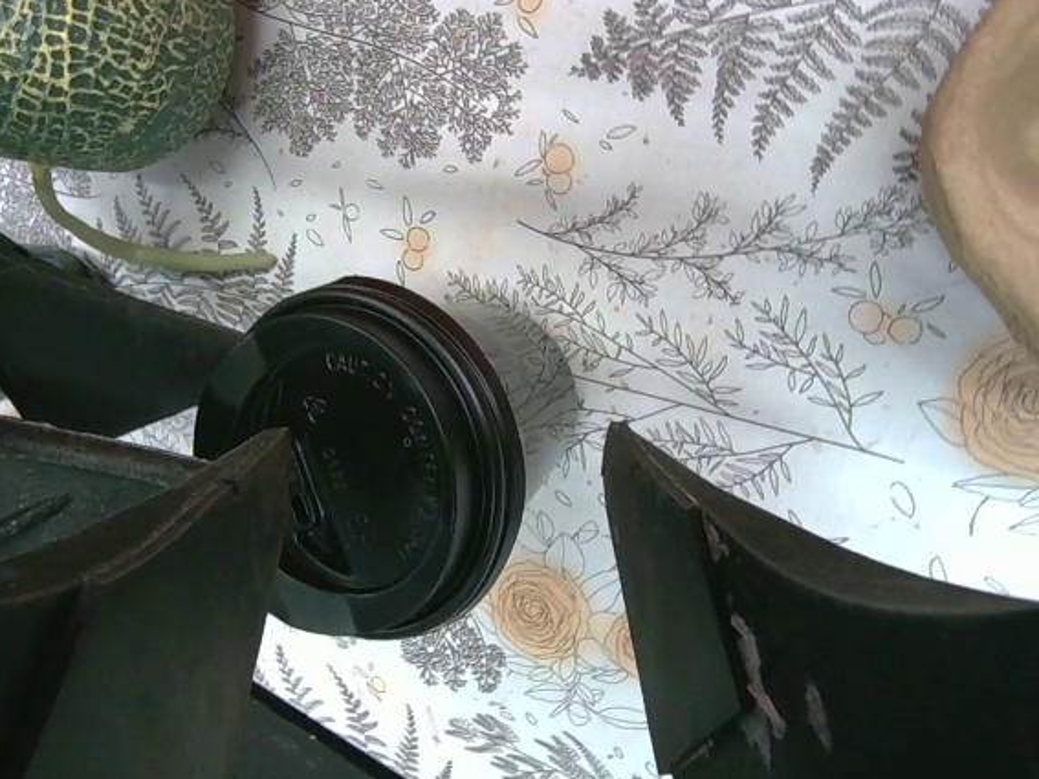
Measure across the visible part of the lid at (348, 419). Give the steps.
Physical size ≈ 8.8 cm
Endpoints: (291, 298), (444, 622)
Size in pixels = √((444 - 291)² + (622 - 298)²) = 358 px
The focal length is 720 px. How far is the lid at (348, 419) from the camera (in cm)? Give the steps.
Depth = focal length · physical size / size in pixels = 720 · 8.8 / 358 = 17.7 cm
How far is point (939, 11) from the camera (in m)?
0.19
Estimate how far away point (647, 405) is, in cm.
23.9
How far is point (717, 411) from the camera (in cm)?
22.9
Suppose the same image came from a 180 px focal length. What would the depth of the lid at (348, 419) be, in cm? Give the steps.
Depth = focal length · physical size / size in pixels = 180 · 8.8 / 358 = 4.4 cm
